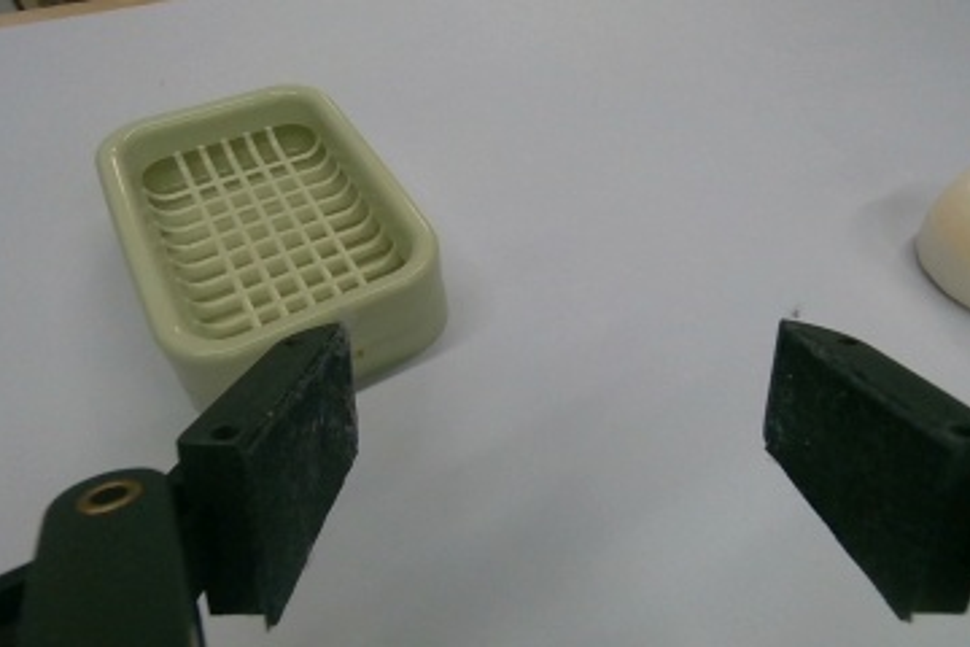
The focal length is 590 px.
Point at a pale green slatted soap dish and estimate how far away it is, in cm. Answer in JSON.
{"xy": [276, 235], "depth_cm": 20.2}
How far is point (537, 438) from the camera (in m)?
0.177
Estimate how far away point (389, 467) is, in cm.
16.9
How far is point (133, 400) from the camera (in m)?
0.179
